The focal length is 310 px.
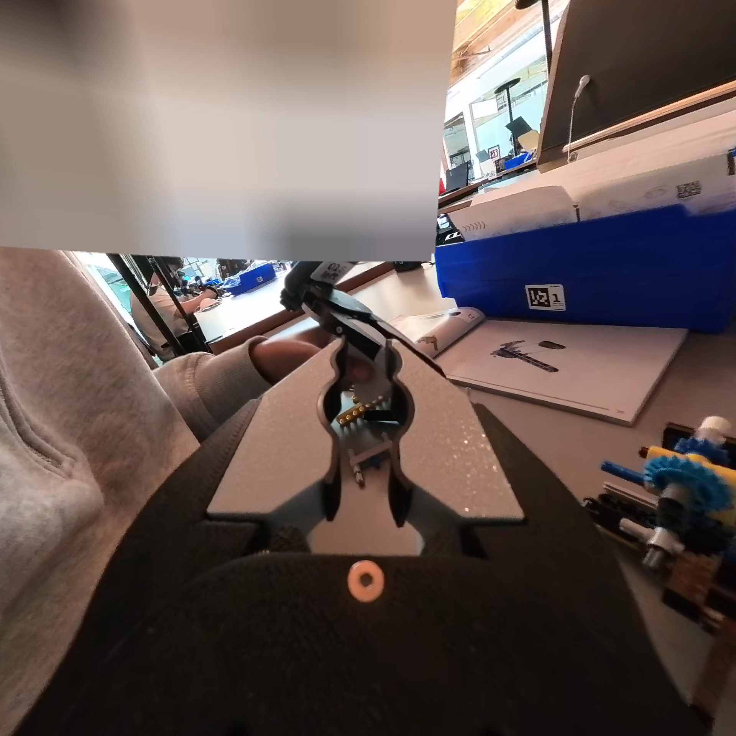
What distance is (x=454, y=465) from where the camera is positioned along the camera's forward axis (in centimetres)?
7.4

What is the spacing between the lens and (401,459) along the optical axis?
0.248 ft

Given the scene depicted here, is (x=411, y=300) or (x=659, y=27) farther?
(x=411, y=300)

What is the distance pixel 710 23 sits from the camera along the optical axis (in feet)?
0.953

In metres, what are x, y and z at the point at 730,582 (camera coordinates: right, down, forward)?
(0.112, 0.066, 0.095)

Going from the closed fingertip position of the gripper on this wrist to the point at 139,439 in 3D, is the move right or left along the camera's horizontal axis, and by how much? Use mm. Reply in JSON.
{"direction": "left", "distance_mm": 163}

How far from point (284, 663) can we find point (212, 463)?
0.148 feet

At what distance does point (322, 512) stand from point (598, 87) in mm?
565

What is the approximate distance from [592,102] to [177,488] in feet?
1.887

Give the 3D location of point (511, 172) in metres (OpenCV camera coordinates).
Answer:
(1.897, -2.574, 4.070)

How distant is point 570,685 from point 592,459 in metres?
0.179

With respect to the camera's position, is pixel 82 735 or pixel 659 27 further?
pixel 659 27

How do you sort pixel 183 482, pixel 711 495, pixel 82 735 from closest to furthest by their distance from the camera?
1. pixel 82 735
2. pixel 183 482
3. pixel 711 495

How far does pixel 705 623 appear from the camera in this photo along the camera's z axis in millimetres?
88

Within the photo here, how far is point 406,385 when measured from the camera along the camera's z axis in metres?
0.101

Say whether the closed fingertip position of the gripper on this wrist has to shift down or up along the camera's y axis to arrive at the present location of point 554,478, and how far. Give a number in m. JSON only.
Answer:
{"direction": "down", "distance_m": 0.040}

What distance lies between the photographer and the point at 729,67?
0.924ft

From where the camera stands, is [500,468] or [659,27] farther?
[659,27]

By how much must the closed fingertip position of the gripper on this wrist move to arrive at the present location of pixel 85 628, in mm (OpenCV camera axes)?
(-44, 55, -104)

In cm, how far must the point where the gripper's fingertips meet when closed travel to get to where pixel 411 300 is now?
47.6

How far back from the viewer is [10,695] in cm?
12.3

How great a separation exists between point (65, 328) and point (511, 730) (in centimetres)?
27.5

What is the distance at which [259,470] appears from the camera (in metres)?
0.073

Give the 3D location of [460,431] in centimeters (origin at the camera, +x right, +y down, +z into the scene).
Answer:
(2.5, 1.7, 8.3)

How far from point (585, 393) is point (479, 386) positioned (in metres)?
0.079

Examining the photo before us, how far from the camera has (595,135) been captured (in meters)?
0.383

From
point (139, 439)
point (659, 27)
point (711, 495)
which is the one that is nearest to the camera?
point (711, 495)
